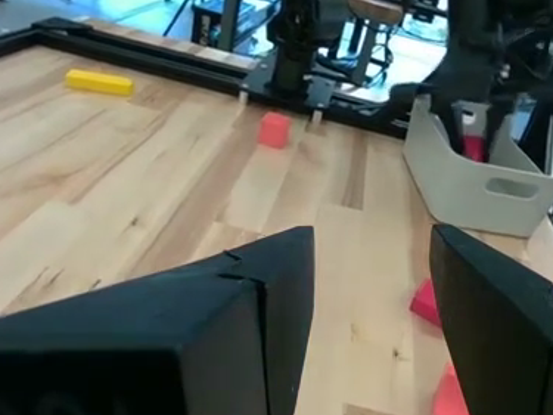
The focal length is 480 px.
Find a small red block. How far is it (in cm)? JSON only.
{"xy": [273, 127], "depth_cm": 58.1}
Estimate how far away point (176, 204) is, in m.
0.438
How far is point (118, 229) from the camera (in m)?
0.390
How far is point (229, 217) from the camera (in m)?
0.439
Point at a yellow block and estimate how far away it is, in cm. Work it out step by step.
Position in the image: (99, 83)
Edge pixels: (65, 77), (131, 87)
Apparent size = √((131 − 65)² + (87 − 77)²) = 67 px
Actual size ≈ 7.9 cm
Depth = focal length × actual size / apparent size = 480 × 7.9 / 67 = 56.6 cm
